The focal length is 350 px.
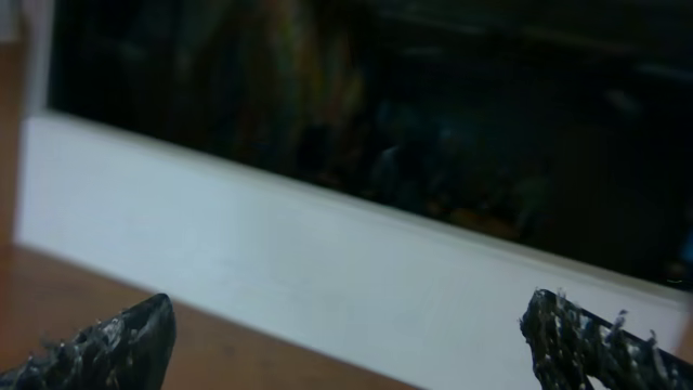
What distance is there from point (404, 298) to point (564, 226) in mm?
373

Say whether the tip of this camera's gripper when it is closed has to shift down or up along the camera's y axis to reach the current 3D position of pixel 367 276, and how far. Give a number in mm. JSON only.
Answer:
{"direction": "down", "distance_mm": 157}

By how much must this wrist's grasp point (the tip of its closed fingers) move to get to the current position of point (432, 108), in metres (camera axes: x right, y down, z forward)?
(0.192, -0.217, 0.660)

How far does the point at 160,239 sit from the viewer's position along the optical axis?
0.897 metres

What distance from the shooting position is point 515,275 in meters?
0.746

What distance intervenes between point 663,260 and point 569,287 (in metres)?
0.187

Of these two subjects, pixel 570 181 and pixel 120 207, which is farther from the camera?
pixel 120 207

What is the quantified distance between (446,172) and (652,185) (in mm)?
396

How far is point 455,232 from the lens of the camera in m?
0.756

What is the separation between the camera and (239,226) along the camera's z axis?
0.850 meters

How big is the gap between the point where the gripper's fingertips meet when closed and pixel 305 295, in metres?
0.783

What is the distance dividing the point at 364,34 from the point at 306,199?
1.267 ft

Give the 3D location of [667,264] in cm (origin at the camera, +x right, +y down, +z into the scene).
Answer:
(65.6, 14.5, 70.4)

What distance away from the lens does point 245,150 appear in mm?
851

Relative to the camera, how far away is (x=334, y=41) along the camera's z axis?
77.7 cm

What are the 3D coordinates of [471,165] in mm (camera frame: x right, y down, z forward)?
(275, -61, 754)

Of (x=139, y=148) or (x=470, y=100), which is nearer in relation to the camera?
(x=470, y=100)

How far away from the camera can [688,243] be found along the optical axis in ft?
2.271

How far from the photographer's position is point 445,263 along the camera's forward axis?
771 millimetres

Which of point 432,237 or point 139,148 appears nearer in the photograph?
point 432,237

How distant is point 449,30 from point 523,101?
21.0cm

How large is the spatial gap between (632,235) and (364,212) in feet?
1.809

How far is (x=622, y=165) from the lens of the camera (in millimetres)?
695

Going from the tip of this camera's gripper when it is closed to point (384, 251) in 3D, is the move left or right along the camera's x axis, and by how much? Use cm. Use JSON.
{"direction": "right", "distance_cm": 9.4}

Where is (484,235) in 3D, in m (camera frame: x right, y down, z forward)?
(0.304, 0.091, 0.755)
